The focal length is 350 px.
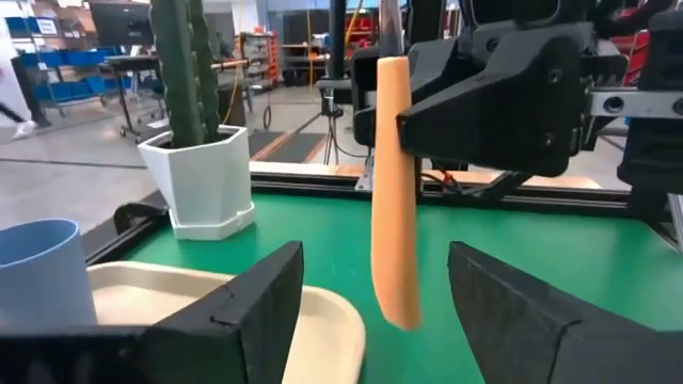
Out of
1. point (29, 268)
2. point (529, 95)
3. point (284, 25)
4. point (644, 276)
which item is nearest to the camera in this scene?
point (529, 95)

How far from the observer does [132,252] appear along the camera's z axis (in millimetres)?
499

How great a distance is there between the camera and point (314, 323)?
0.35 meters

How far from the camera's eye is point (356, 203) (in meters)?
0.62

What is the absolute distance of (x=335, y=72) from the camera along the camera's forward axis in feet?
3.55

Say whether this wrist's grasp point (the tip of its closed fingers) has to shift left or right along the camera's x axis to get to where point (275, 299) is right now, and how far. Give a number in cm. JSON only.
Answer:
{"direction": "left", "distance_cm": 2.5}

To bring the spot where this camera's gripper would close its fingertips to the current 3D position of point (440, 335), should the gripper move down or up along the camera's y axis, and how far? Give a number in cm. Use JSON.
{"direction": "down", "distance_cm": 11.8}

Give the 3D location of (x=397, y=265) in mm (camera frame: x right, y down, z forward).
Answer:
(20, 27, 133)

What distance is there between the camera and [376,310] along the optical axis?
37.0 cm

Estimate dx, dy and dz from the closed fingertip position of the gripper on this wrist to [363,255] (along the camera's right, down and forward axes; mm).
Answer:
(15, 62, 358)

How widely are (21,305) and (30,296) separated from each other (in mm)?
10

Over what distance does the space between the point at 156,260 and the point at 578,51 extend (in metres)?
0.51

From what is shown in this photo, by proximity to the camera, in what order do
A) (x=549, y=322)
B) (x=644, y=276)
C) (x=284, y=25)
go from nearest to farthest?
(x=549, y=322), (x=644, y=276), (x=284, y=25)

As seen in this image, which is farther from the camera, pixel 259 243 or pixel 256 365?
pixel 259 243

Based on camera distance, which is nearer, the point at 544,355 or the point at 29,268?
the point at 544,355

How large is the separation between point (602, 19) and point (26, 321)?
0.46 m

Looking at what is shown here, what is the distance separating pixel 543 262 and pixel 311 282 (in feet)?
0.99

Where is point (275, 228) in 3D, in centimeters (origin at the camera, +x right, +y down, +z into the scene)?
(-10.8, 5.2, 54.5)

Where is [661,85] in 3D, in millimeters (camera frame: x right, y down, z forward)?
(129, -45, 139)

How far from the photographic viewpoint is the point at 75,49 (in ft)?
15.25

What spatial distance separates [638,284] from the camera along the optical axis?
40.1cm

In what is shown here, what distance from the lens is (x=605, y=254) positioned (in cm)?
46.0

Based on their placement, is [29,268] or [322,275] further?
[322,275]

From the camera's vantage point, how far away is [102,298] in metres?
0.40

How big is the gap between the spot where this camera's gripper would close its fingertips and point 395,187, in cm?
3.0

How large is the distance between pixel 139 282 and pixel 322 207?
0.30 meters

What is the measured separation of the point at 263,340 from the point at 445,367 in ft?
0.93
